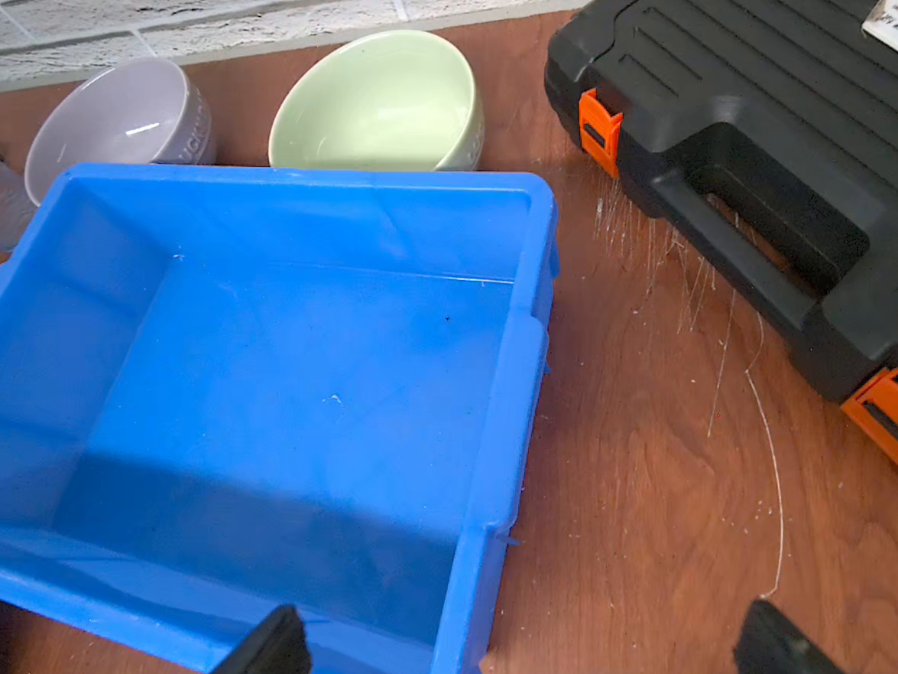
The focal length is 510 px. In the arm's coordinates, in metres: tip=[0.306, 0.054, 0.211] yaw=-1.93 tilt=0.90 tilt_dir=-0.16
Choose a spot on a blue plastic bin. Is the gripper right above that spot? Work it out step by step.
Blue plastic bin: at (225, 420)
Going straight down, the gripper lands at: (603, 595)
Gap right in the image ≈ -0.260 m
Gap up in the image ≈ 0.106 m
Image right, in the arm's axes = (cos(yaw), sin(yaw)) = (cos(-1.93), sin(-1.93)) = (-0.352, -0.936)
Image up, in the arm's axes = (-sin(yaw), cos(yaw)) = (0.936, -0.352)
Move = gap right × image right + gap up × image up = -0.260 × (-0.352, -0.936) + 0.106 × (0.936, -0.352) = (0.191, 0.206) m
Target = tip + move = (0.306, 0.054) + (0.191, 0.206) = (0.497, 0.260) m
Distance to move = √(0.191² + 0.206²) = 0.281 m
Lined up (within 0.02 m)? 0.281 ≥ 0.02, so no
